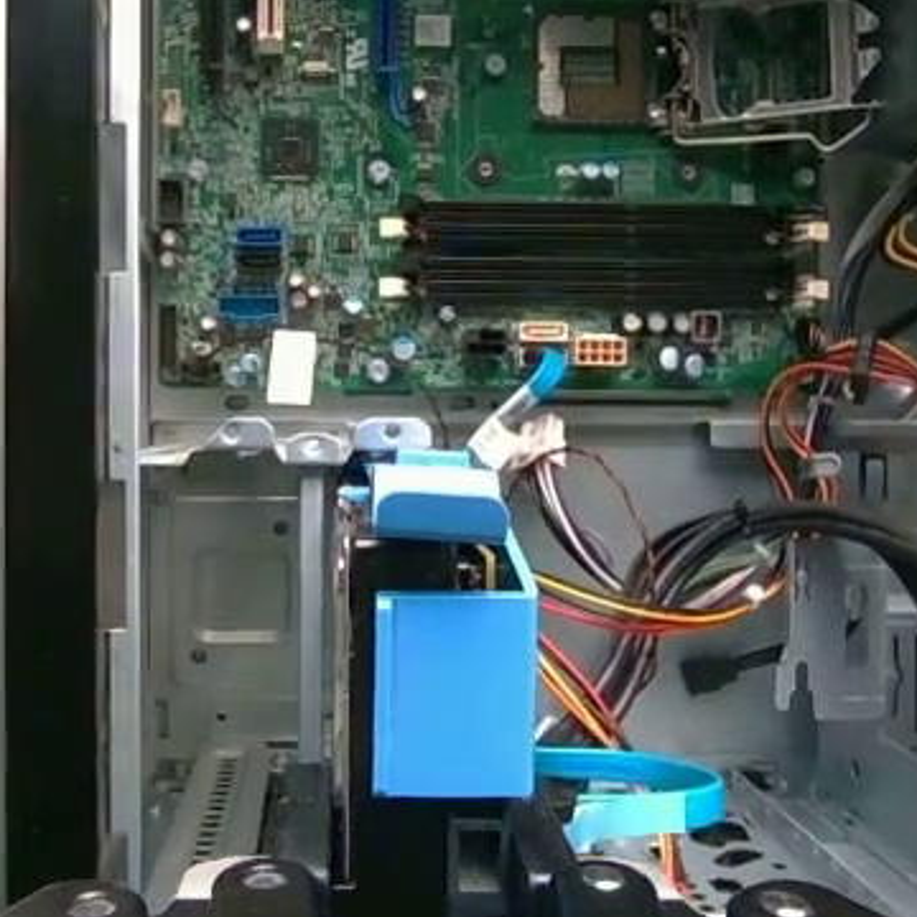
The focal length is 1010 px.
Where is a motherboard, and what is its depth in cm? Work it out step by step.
Location: (515, 67)
Edges: (156, 94), (854, 94)
Size in the image = 854 - 156 = 698 px
True size ≈ 24.6 cm
Depth = focal length · true size / size in the image = 1010 · 24.6 / 698 = 35.6 cm
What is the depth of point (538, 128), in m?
0.368
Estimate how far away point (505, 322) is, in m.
0.367
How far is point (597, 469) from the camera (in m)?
0.382
